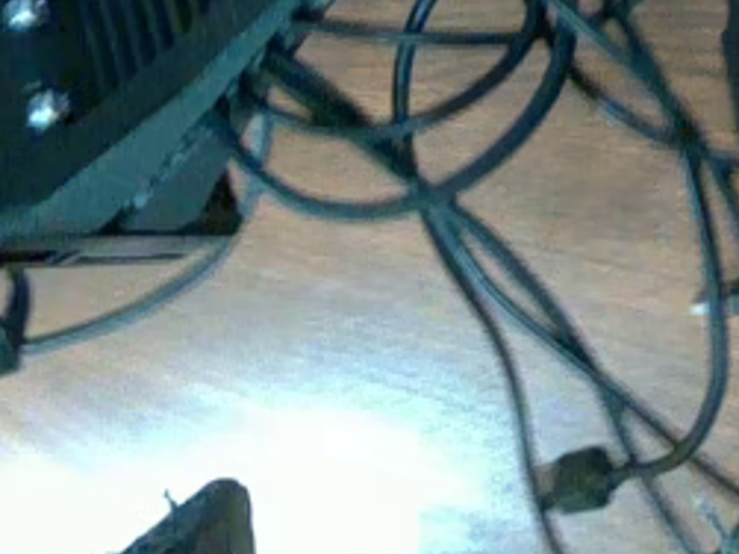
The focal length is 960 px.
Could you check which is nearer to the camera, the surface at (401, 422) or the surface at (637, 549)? the surface at (637, 549)
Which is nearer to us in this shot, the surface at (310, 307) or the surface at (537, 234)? the surface at (537, 234)
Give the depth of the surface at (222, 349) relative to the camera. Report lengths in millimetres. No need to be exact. about 507 mm
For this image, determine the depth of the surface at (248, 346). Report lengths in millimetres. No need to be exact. about 492 mm
